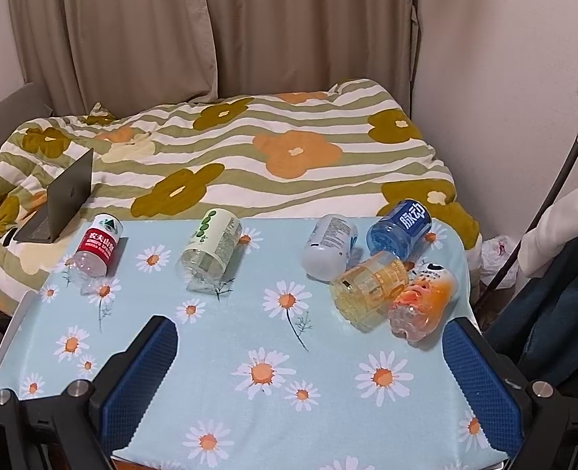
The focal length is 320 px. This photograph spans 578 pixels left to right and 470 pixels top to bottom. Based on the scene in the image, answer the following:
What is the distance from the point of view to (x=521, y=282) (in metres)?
0.670

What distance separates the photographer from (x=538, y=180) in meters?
0.588

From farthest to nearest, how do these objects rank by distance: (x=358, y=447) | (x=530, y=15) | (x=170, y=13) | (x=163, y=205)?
(x=170, y=13) → (x=163, y=205) → (x=530, y=15) → (x=358, y=447)

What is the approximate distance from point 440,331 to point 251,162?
2.454 ft

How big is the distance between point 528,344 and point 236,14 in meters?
1.621

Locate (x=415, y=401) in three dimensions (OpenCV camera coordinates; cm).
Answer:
(13.4, 18.0, 28.7)

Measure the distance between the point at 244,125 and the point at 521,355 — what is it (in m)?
1.076

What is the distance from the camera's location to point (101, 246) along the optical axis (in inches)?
17.01

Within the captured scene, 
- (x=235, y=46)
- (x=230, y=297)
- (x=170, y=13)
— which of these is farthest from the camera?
(x=235, y=46)

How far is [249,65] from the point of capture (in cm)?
142.9

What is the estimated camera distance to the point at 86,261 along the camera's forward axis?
0.411m

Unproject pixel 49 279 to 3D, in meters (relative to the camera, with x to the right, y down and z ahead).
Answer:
(-0.434, 0.081, 0.447)

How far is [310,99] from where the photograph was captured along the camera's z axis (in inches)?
53.08

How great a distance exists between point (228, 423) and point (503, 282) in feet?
2.496

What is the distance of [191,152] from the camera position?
1.092m

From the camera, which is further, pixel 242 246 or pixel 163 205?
pixel 163 205

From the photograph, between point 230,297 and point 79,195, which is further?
point 79,195

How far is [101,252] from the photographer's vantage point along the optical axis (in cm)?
42.8

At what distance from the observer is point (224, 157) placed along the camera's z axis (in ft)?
3.163

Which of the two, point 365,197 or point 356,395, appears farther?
point 365,197

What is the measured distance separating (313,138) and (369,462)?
990 mm

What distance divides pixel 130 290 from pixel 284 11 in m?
1.413

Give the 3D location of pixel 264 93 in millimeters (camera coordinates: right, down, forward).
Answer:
(-135, -731, 1527)
